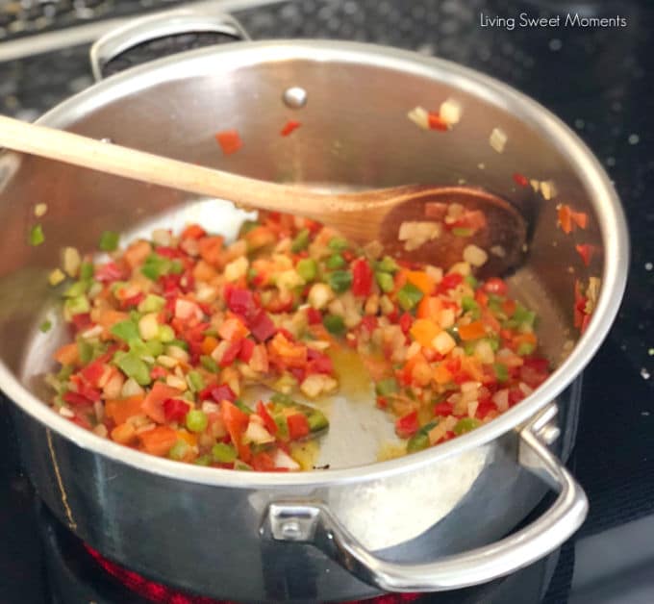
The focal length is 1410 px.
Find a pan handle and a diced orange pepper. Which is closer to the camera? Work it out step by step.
Pan handle: at (457, 564), depth ≈ 47.9 cm
Diced orange pepper: at (158, 401), depth ≈ 61.6 cm
Depths: 47.9 < 61.6
Answer: pan handle
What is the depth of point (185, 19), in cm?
67.6
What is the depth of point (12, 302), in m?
0.641
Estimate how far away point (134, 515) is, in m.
0.509
